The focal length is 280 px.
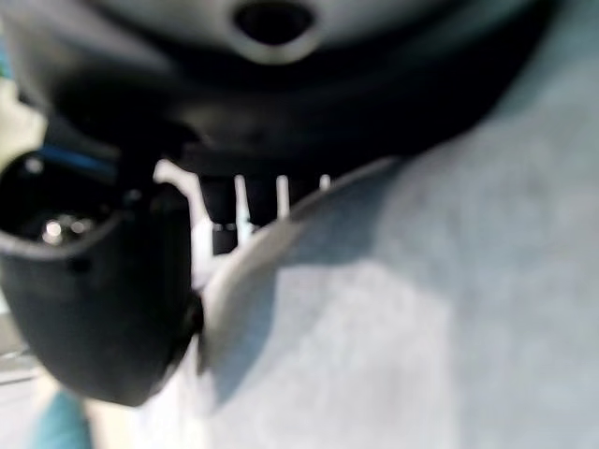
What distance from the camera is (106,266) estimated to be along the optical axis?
0.060m

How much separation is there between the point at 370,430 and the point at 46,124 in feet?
0.318

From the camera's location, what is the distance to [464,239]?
6.2 centimetres

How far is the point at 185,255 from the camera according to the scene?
0.263 feet

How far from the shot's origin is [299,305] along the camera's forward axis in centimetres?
8.4

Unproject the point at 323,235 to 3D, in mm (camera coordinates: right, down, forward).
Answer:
(7, 0, 85)

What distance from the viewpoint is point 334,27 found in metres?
0.044

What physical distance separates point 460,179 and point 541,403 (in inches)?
1.77

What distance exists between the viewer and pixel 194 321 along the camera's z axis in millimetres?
105

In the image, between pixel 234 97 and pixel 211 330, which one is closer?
pixel 234 97

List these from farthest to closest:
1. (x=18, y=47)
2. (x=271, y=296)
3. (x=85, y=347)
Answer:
(x=271, y=296) → (x=85, y=347) → (x=18, y=47)

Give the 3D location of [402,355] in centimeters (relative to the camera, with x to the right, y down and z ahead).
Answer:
(2.4, 2.8, 6.4)

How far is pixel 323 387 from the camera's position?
0.240ft

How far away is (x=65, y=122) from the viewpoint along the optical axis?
5.6 cm

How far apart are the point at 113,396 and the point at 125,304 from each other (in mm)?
41

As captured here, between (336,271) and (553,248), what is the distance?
0.047 meters

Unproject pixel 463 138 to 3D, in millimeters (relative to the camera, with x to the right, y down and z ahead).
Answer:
(36, -21, 61)

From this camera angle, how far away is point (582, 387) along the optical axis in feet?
0.146

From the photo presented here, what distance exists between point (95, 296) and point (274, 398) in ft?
0.176

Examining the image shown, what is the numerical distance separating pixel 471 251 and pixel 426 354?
0.024m

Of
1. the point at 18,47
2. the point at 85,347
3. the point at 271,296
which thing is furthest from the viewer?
the point at 271,296

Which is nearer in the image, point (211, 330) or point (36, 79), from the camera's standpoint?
point (36, 79)

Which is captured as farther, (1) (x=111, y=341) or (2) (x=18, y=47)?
(1) (x=111, y=341)
